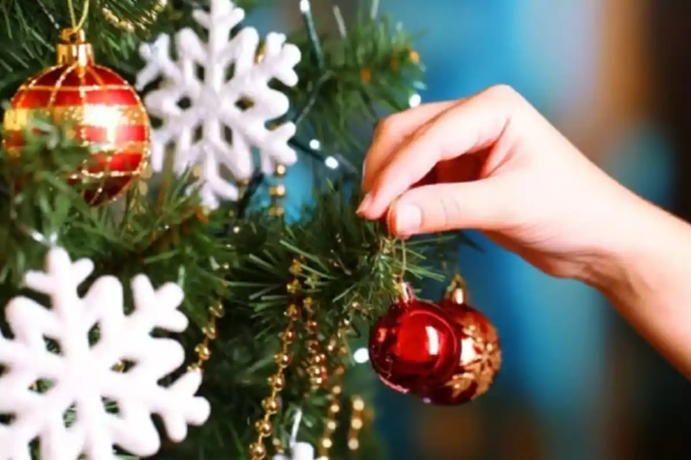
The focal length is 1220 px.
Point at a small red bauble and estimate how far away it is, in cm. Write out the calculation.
Location: (470, 348)
Edge pixels: (462, 279), (466, 402)
Span in pixels = sqrt((466 - 462)^2 + (402 - 279)^2) = 123 px
Physical span: about 4.8 cm
Depth = focal length * physical span / span in pixels = 1220 * 4.8 / 123 = 47.6 cm
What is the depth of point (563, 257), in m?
0.522
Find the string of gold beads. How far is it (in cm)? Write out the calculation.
Location: (314, 349)
Edge pixels: (307, 297), (318, 388)
Span in pixels = sqrt((318 - 307)^2 + (388 - 297)^2) = 92 px
Physical span: about 3.8 cm
Depth = focal length * physical span / span in pixels = 1220 * 3.8 / 92 = 50.4 cm
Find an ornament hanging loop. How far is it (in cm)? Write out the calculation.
Location: (404, 261)
Edge pixels: (391, 202), (405, 303)
Span in pixels = sqrt((405 - 391)^2 + (303 - 202)^2) = 102 px
Physical span: about 3.9 cm
Depth = focal length * physical span / span in pixels = 1220 * 3.9 / 102 = 46.6 cm
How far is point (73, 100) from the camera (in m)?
0.421
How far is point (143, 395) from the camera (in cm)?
38.5
